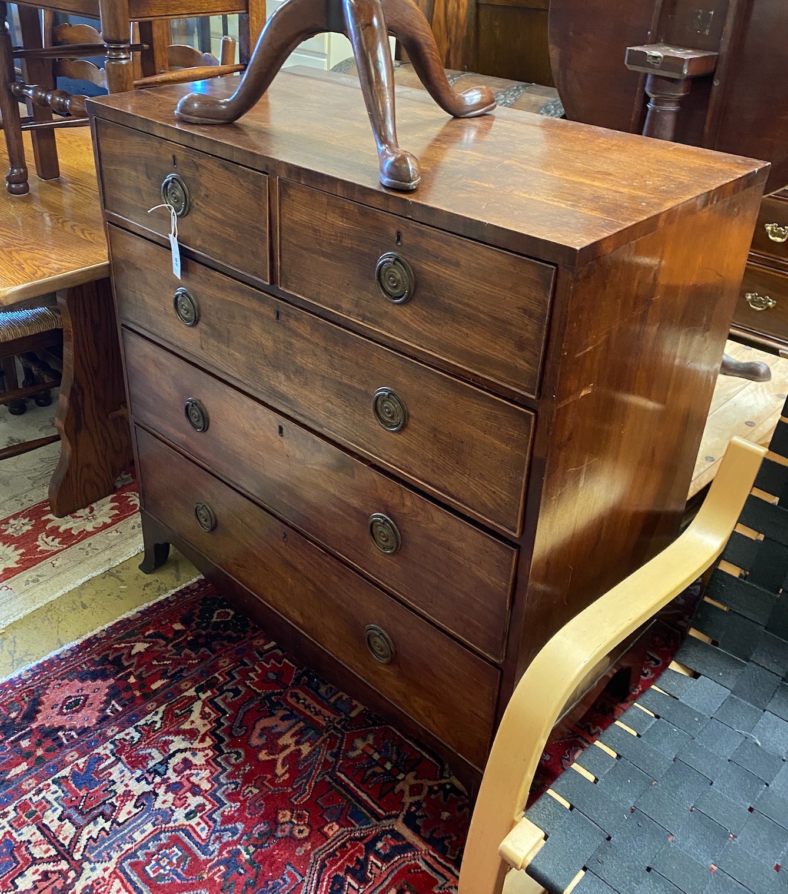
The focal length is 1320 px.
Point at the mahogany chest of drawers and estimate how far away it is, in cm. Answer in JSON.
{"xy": [417, 372], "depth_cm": 194.8}
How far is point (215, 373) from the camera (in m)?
2.358
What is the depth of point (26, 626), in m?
2.710
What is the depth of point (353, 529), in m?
2.201
